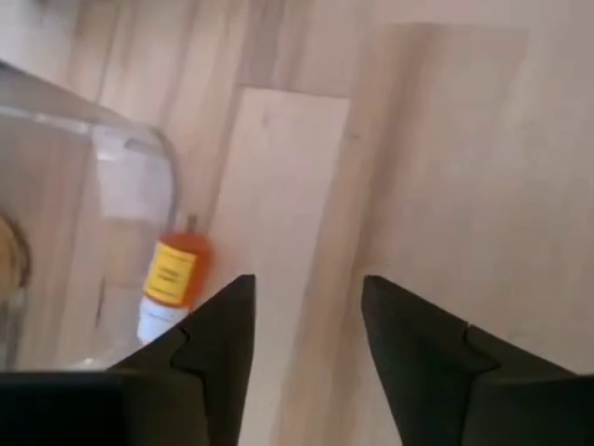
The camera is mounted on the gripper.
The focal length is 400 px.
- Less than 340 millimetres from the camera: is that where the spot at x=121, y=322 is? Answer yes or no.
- Yes.
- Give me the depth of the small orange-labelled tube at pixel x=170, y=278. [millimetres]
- Approximately 134 millimetres.
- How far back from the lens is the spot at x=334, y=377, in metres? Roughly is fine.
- Around 0.13 metres.
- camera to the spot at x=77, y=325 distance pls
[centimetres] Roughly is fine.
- I'd estimate 18 centimetres.
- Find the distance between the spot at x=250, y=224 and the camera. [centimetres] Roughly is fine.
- Roughly 15 centimetres from the viewpoint.
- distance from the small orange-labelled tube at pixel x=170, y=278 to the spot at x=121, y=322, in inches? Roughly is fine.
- Approximately 2 inches.
